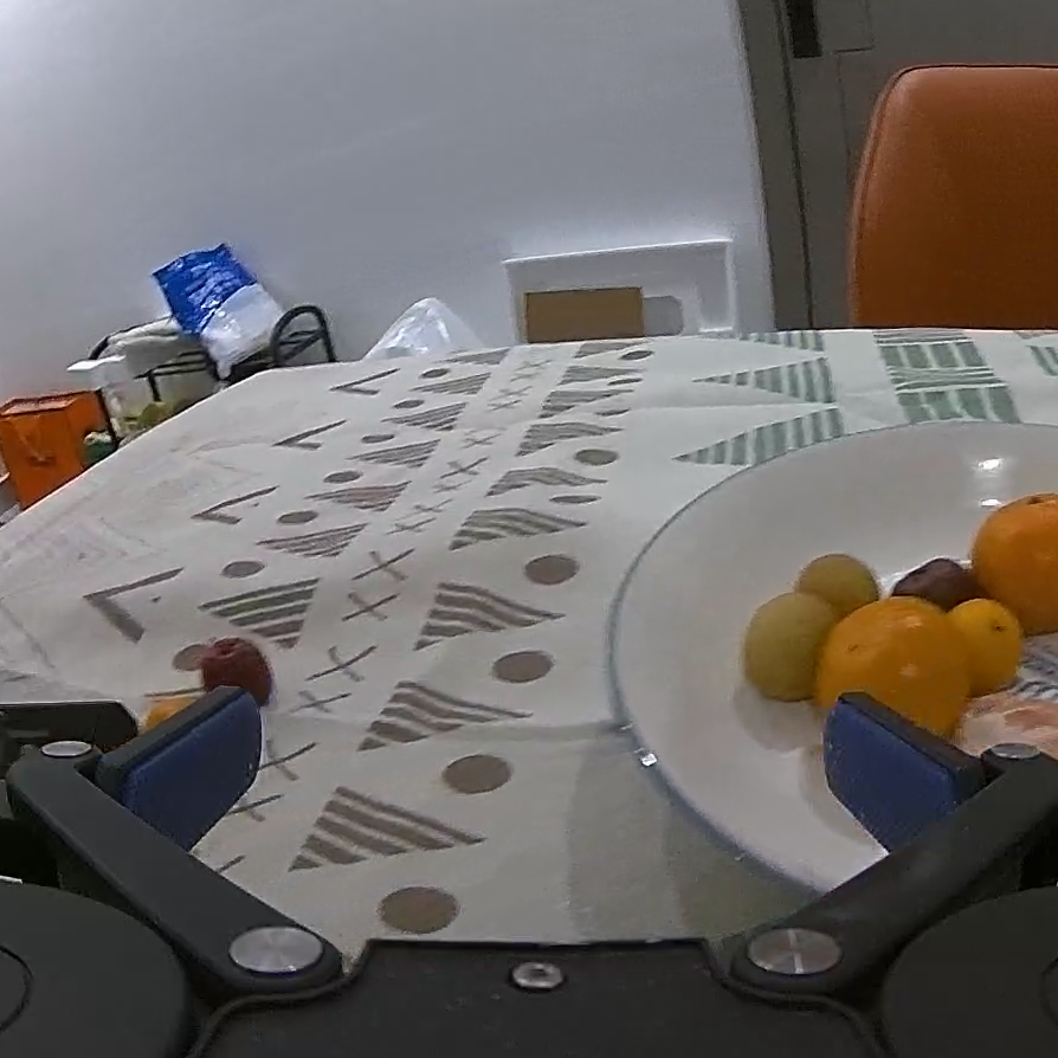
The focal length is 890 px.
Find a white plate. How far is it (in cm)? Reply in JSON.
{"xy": [897, 501], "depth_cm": 27.0}
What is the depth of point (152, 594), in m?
0.335
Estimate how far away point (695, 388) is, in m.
0.439
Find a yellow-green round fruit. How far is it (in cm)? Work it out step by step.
Location: (785, 634)
Endpoints: (766, 696), (803, 594)
Size in pixels = sqrt((803 - 766)^2 + (696 - 594)^2) = 109 px
Real size ≈ 2.8 cm
Distance from the camera = focal length * real size / size in pixels = 890 * 2.8 / 109 = 22.9 cm
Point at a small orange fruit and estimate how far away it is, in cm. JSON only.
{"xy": [1034, 549], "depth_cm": 21.5}
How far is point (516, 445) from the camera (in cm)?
41.6
